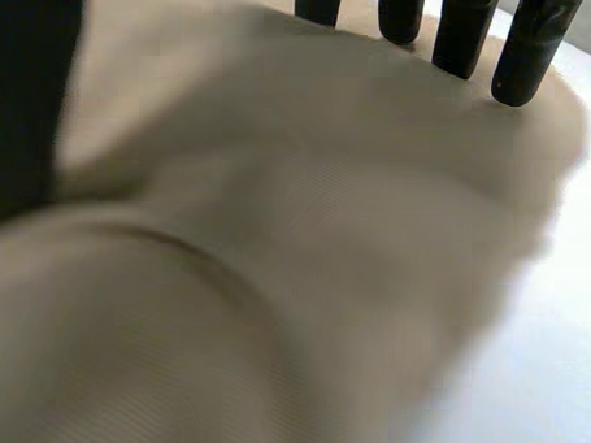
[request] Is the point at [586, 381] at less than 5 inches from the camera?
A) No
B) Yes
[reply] A
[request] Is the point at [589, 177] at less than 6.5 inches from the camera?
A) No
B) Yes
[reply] A
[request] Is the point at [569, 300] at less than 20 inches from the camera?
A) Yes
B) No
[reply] A
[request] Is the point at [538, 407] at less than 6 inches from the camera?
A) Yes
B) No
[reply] B
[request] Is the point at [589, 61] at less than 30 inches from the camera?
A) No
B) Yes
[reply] B
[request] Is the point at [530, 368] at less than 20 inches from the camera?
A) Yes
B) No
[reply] A
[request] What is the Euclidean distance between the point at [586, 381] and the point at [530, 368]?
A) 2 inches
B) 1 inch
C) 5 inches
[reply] B
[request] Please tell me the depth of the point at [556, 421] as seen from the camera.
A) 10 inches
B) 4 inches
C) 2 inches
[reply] A
